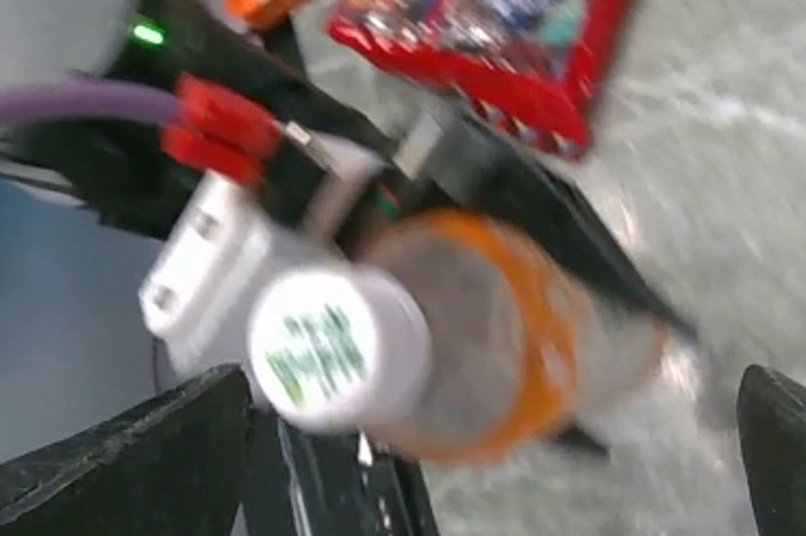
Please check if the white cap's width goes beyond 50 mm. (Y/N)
N
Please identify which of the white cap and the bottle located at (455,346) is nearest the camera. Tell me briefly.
I'd say the white cap.
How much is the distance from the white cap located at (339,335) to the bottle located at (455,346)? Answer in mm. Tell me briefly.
About 34 mm apart.
